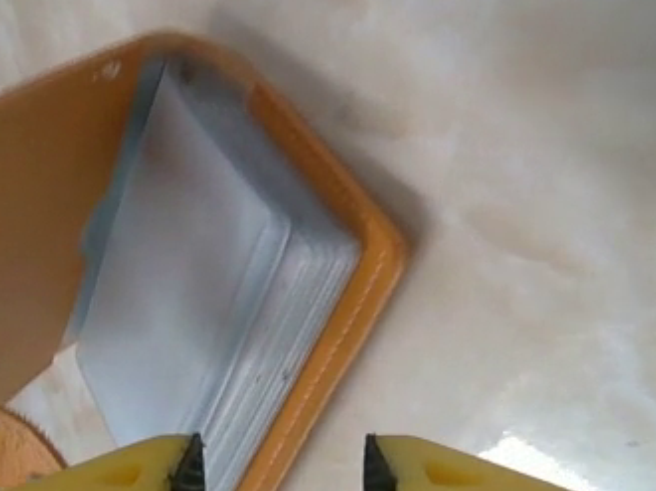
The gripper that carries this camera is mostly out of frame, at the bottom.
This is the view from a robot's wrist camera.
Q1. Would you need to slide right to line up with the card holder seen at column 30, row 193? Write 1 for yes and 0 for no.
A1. 0

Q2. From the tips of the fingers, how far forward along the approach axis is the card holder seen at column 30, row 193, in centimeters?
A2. about 7.8 centimeters

